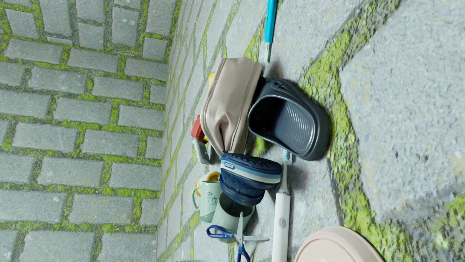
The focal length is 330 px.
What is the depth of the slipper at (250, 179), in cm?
66.2
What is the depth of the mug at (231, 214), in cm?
78.6
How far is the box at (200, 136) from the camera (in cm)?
111.2
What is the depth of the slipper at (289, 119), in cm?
60.6
